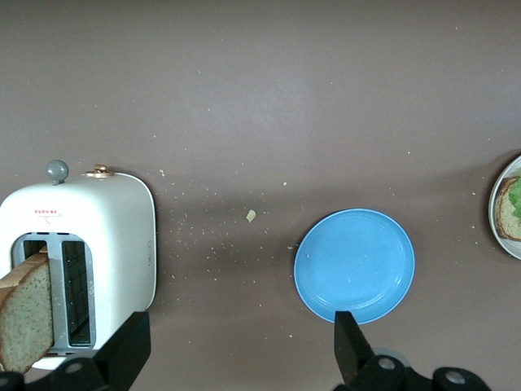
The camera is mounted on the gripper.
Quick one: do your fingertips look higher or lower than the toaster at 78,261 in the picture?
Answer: Lower
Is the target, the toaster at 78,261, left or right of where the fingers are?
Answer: Left
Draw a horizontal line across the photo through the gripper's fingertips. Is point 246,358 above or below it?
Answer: Below
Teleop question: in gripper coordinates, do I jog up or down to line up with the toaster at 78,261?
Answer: Down
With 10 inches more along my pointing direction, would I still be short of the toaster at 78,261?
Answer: No
